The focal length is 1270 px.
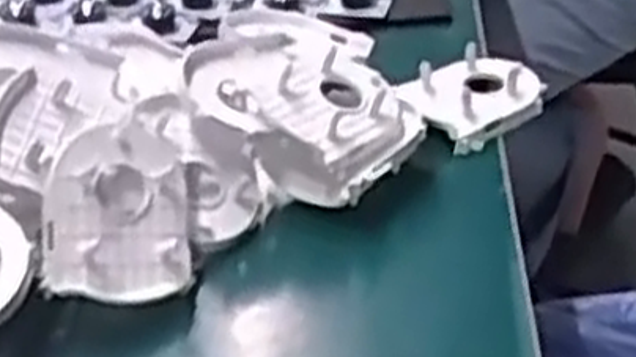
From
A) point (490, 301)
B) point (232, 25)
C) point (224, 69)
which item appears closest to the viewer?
point (490, 301)

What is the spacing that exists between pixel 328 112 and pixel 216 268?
9.3 centimetres

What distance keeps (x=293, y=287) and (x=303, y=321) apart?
3.5cm

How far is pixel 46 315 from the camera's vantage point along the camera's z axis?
1.942 feet

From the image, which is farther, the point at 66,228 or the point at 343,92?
the point at 343,92

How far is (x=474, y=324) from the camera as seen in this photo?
0.565 metres

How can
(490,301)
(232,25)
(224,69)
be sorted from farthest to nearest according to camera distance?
(232,25) > (224,69) > (490,301)

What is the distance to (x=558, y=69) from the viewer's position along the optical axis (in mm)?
1212

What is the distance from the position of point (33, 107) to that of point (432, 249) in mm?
196

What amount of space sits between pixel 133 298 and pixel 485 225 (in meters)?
0.173

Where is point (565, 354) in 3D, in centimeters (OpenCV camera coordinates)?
(15.3, 10.9, 77.9)

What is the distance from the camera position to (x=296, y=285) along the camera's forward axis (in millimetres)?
623

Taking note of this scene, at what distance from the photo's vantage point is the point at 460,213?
63.9cm

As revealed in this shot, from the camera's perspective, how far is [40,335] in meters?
0.588

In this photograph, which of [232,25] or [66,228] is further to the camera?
[232,25]

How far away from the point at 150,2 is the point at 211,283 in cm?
26.1

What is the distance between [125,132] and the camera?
0.594 metres

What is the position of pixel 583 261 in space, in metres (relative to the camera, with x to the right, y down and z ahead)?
(0.319, 0.102, 1.513)

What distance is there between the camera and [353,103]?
65.8 cm

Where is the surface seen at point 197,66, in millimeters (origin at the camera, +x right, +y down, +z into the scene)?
(-59, -55, 631)

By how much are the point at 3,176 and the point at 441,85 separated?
0.829 feet

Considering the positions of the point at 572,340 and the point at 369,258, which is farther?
the point at 572,340

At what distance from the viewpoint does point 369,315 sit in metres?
0.580
